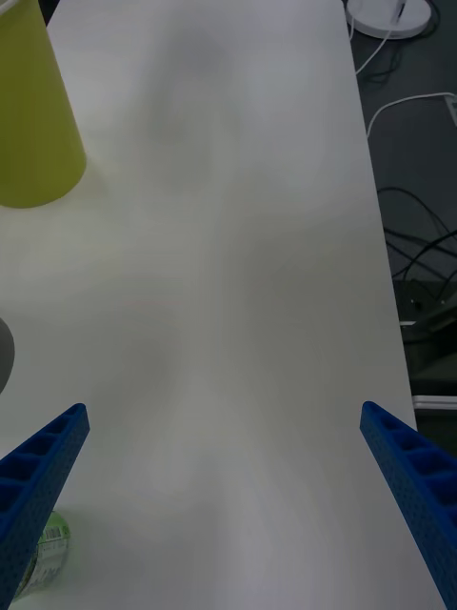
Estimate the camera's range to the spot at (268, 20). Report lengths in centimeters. Around 74.2 cm.
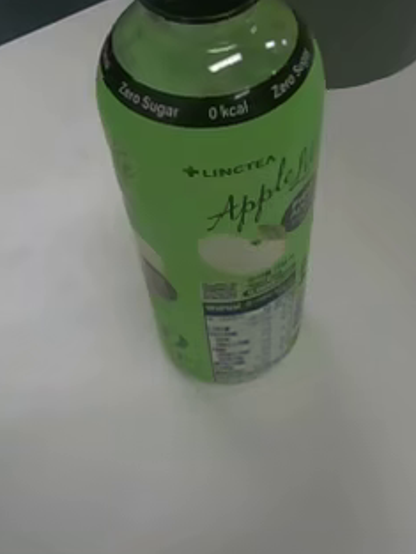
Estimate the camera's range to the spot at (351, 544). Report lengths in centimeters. Around 27.0 cm.
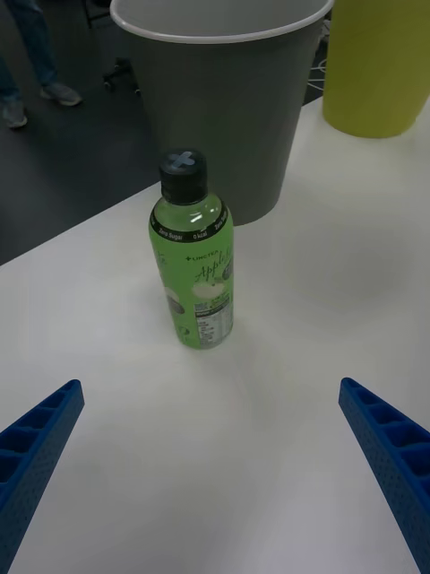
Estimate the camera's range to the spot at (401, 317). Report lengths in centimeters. Around 37.5 cm.
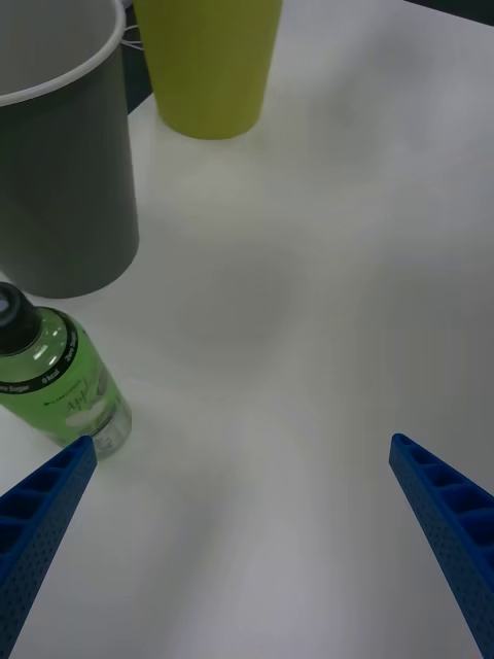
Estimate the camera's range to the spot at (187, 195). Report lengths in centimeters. Around 52.2 cm.
